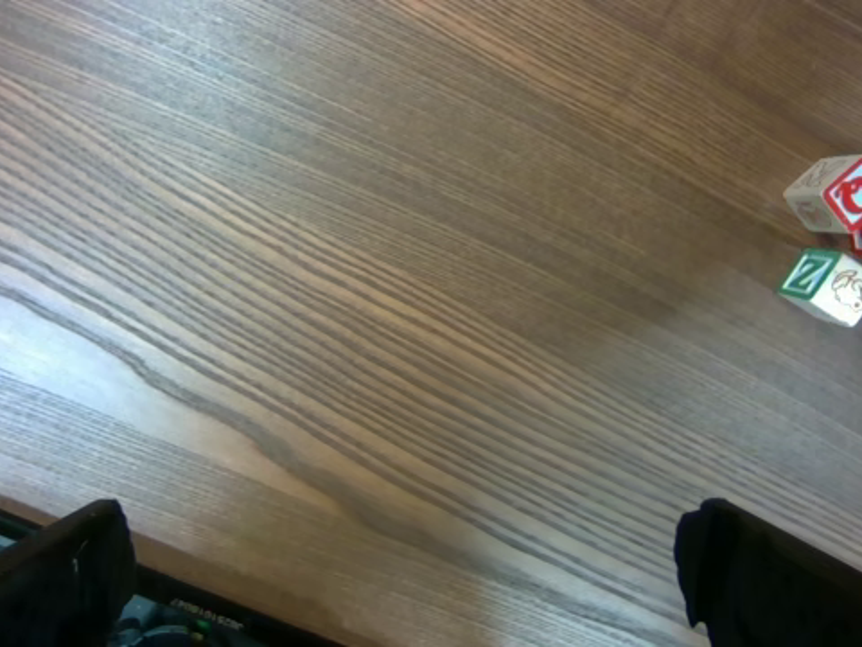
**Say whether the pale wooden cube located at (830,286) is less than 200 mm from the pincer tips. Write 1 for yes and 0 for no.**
0

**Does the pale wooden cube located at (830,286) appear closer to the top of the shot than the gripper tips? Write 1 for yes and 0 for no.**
1

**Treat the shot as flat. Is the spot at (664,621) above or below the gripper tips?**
below

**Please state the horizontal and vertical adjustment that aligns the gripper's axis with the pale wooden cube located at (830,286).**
right: 221 mm, then down: 44 mm

